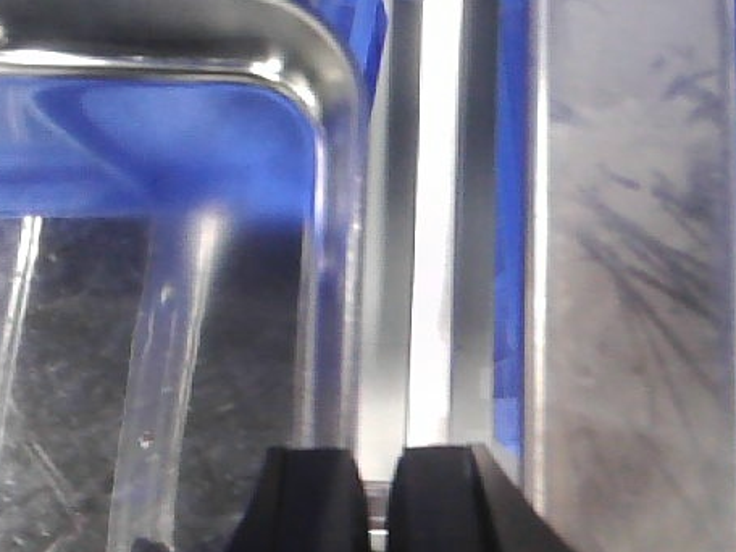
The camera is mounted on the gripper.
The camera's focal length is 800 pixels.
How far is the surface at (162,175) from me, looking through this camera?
0.195m.
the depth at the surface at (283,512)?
0.092m.
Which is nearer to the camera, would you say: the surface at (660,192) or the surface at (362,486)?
The surface at (362,486).
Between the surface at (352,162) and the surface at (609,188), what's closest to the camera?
The surface at (609,188).
